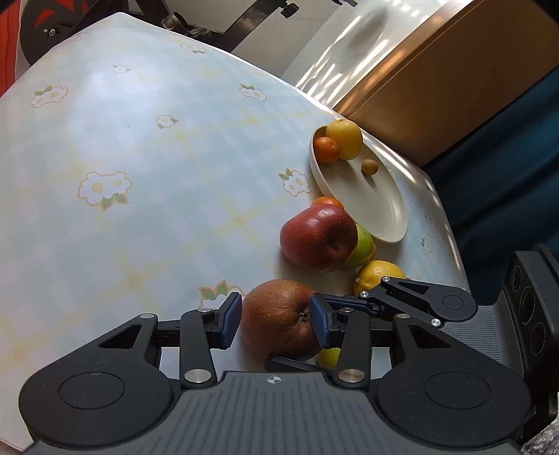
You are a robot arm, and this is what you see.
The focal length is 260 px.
The distance between the camera and the spot at 332,28 comes out to 0.70 meters.
The distance from the camera to the spot at 302,306 is 0.16 meters.
Looking at the spot at 244,161 and the spot at 332,20, what sits nearer the lens is the spot at 244,161.
A straight line from the spot at 332,20 to the spot at 143,119 would be 0.92 meters long.
As for the spot at 143,119 and the spot at 369,323, the farther away is the spot at 143,119.
The range from the camera to the spot at 318,41 is 0.78 meters.
